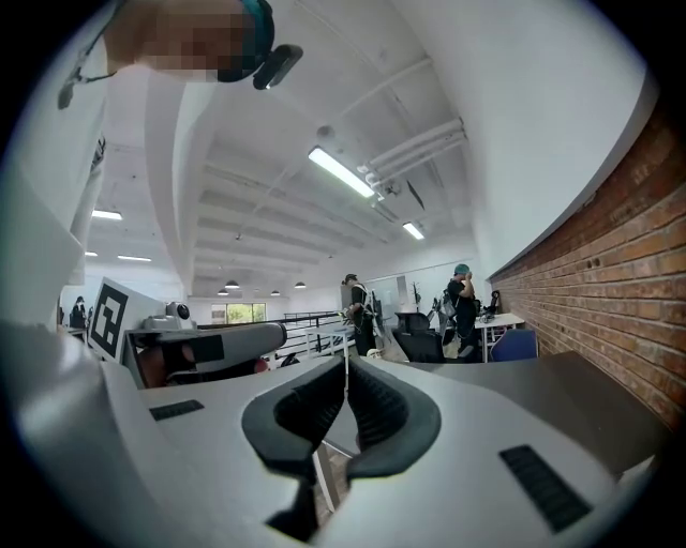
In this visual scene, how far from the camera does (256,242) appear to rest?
16.355 ft

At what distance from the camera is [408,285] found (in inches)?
214.96

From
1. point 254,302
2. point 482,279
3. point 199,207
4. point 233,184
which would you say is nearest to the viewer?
point 233,184

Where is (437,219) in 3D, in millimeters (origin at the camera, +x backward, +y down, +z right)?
(-4089, -1599, 2651)

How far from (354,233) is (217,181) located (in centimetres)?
424.1

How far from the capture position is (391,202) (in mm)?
2625

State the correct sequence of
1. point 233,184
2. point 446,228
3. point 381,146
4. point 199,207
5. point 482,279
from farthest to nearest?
point 446,228 > point 482,279 > point 199,207 > point 233,184 > point 381,146

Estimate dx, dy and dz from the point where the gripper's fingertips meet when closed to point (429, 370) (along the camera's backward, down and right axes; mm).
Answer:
(-733, 525, 525)

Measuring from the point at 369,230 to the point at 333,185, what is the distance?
2.212m

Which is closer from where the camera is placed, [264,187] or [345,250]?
[264,187]

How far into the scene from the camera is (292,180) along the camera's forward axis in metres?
2.689

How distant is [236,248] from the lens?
5.164 m

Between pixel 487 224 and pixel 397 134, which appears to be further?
pixel 487 224

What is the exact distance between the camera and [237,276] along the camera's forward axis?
593.8 cm

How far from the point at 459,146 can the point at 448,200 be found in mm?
1588

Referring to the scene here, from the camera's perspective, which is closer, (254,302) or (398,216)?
(398,216)

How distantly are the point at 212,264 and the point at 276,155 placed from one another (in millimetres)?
5569

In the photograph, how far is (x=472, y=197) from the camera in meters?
2.471

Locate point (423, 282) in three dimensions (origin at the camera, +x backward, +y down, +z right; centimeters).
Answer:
(-516.2, 19.7, 269.7)

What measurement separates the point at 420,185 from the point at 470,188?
954mm

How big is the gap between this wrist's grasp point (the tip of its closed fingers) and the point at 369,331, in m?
2.983

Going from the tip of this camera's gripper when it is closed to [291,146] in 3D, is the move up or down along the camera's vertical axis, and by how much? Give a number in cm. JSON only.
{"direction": "up", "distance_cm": 199.1}

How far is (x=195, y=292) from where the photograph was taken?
16.511ft

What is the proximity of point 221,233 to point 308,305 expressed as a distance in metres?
3.773

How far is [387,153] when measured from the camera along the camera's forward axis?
160.1 cm

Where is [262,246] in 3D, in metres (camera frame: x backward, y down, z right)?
(-5.336, -1.049, -2.910)

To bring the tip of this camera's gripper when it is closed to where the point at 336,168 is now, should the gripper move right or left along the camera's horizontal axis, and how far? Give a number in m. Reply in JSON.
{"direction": "left", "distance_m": 0.099}
